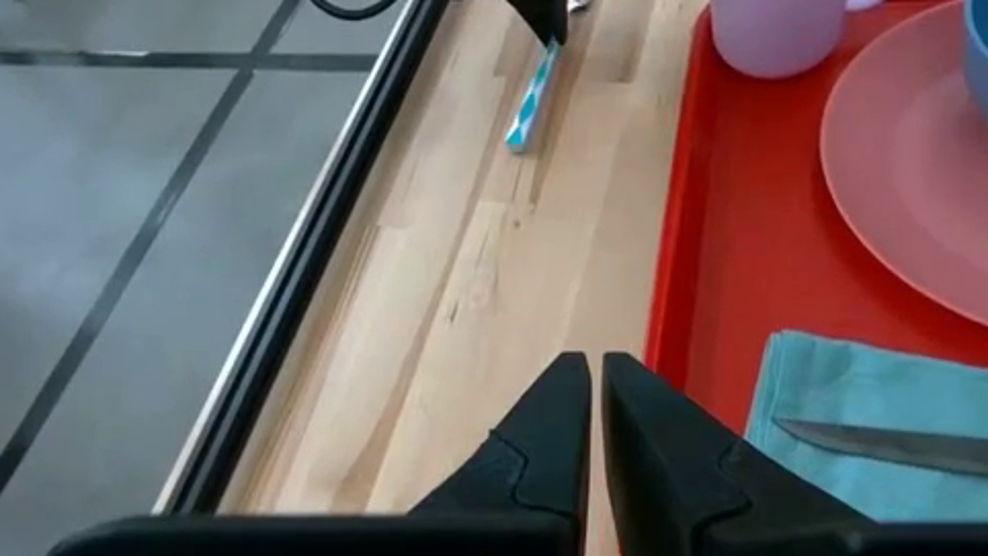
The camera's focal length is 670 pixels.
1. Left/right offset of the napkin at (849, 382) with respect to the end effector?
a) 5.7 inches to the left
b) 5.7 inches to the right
b)
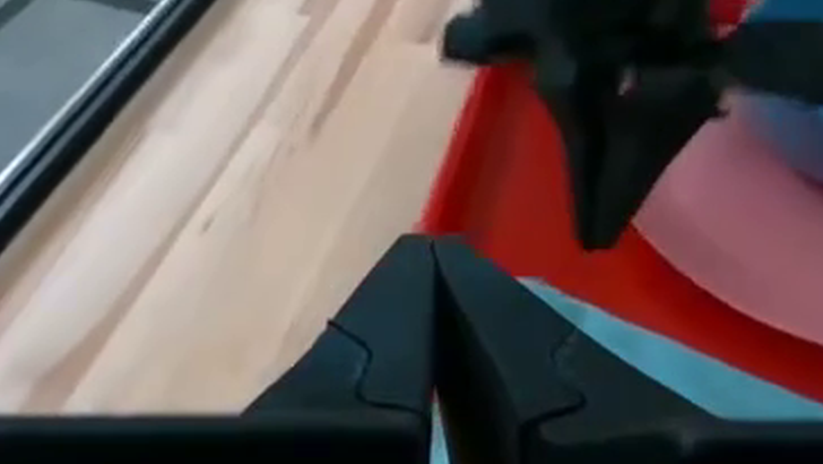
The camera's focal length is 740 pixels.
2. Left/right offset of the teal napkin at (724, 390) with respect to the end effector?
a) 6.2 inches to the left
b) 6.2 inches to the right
b)
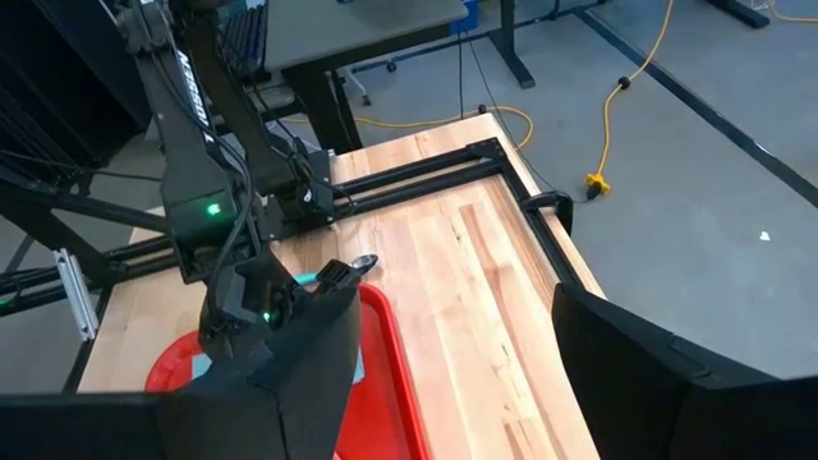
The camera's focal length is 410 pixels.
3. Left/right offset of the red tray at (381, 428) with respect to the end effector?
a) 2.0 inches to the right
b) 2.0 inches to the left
b)
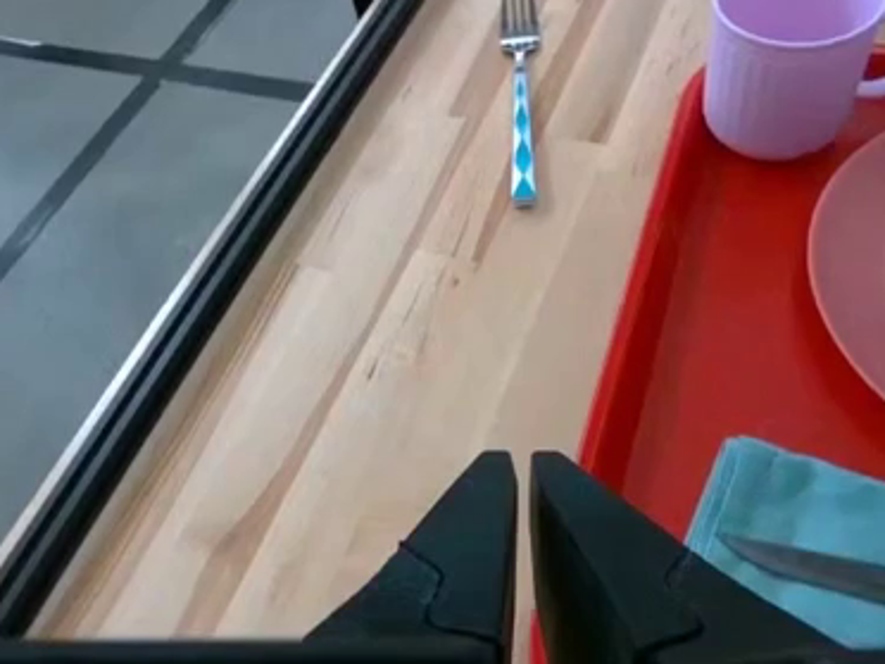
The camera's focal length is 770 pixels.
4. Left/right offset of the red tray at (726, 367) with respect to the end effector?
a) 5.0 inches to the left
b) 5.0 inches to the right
b)
